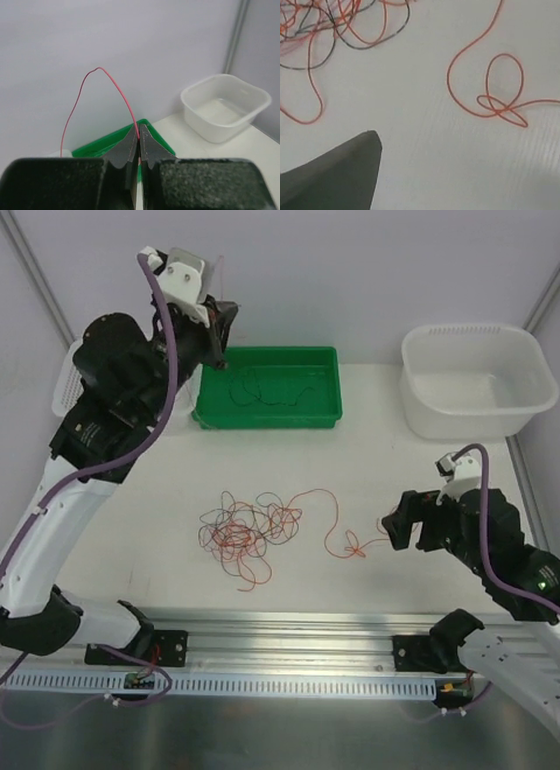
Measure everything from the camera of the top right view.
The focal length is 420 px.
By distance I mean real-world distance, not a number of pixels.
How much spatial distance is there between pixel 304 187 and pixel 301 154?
370 mm

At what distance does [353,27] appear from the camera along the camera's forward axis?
17.81 inches

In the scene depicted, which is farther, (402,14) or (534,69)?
(402,14)

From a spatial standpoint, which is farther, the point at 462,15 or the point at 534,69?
the point at 462,15

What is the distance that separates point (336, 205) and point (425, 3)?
33.4 cm

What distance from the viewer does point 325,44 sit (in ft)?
1.517

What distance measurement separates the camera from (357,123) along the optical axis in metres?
0.435

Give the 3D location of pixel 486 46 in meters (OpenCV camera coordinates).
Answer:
(0.063, -0.055, 0.393)

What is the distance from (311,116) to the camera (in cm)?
45.7

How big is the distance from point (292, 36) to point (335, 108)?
9.9cm

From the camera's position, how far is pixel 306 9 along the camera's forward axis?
47.9 centimetres

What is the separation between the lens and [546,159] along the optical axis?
35.7 centimetres

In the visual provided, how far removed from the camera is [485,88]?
0.388 metres

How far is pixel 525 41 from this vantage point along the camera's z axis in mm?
379

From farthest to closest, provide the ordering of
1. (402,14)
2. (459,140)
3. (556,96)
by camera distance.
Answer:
(402,14)
(459,140)
(556,96)

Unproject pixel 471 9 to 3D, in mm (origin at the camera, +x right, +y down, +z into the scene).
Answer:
(50, -93, 405)

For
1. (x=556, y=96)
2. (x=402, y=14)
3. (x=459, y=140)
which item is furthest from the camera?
(x=402, y=14)

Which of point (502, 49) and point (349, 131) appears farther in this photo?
point (349, 131)

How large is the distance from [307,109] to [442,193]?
17.1cm

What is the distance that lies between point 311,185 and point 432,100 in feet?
1.010

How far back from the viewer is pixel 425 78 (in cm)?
41.3

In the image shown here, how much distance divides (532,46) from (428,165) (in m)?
0.147

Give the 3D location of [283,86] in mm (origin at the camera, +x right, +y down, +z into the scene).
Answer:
(-142, -20, 475)
